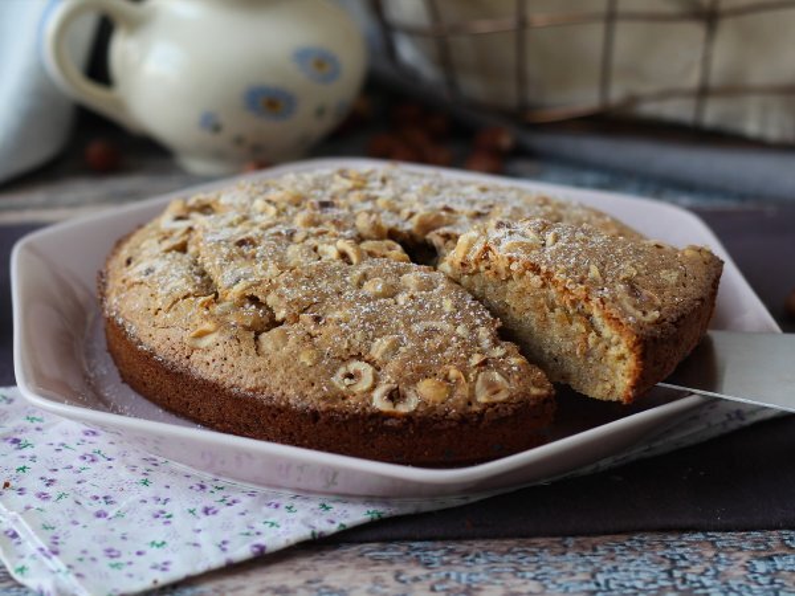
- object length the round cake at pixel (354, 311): 209mm.
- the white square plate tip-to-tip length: 274mm.
